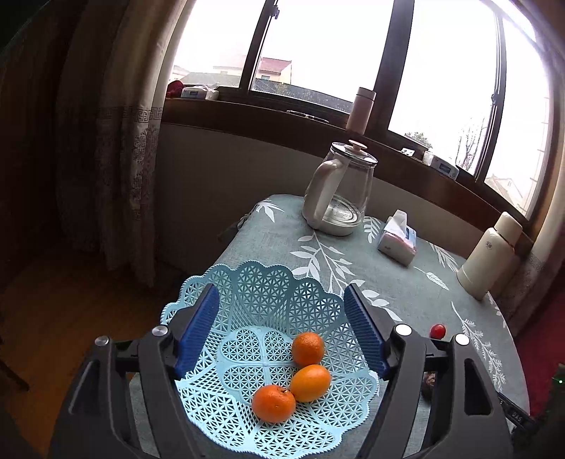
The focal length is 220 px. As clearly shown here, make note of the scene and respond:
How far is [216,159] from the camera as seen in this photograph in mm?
750

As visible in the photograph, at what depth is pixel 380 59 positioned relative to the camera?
590 millimetres

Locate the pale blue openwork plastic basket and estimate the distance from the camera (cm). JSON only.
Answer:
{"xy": [272, 308], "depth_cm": 25.8}

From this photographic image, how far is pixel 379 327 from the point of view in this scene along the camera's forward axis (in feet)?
0.26

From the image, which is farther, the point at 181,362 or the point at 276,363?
the point at 276,363

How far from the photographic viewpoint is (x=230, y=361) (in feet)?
0.62

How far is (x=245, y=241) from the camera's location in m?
0.36

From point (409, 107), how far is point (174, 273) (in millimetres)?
1376

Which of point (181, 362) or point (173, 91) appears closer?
point (181, 362)

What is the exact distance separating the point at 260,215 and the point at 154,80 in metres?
0.66

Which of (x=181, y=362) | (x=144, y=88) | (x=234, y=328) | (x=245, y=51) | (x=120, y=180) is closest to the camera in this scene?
(x=181, y=362)

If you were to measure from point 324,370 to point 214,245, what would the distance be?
2.696ft

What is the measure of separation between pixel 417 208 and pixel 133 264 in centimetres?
125.3

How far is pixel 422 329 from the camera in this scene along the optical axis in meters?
0.29

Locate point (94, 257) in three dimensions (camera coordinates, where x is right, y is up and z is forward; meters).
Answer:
(-1.147, -0.169, 0.955)

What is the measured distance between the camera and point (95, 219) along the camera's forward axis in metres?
0.84

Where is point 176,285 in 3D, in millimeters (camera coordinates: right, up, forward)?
(-563, -296, 1035)

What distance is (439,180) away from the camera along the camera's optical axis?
60.1cm
